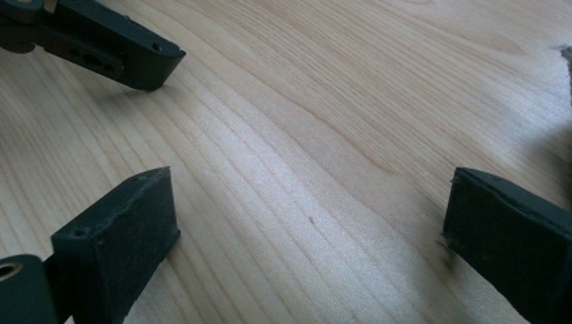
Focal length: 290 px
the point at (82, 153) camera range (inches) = 4.4
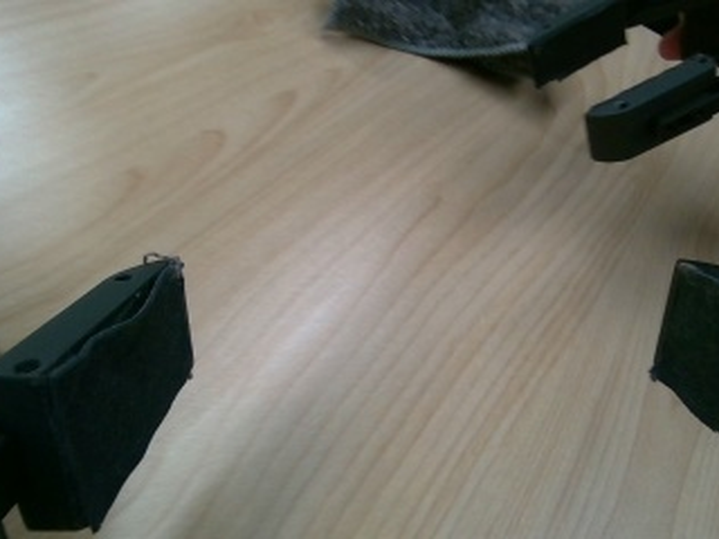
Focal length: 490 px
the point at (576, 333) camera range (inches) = 7.8
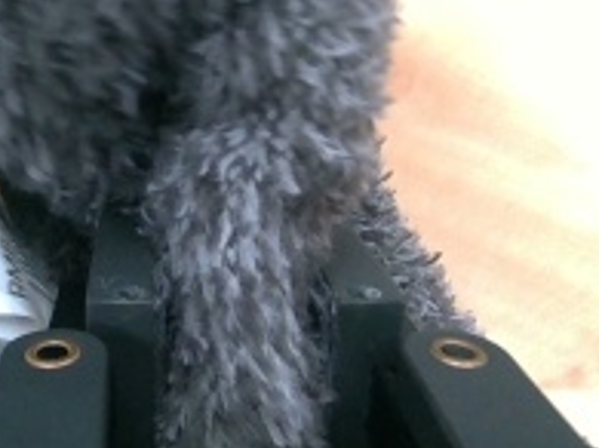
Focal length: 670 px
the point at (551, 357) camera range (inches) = 7.0
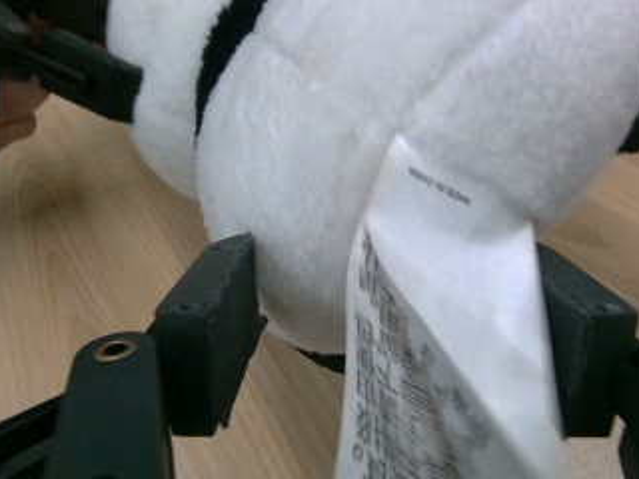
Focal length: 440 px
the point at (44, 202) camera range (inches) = 12.0
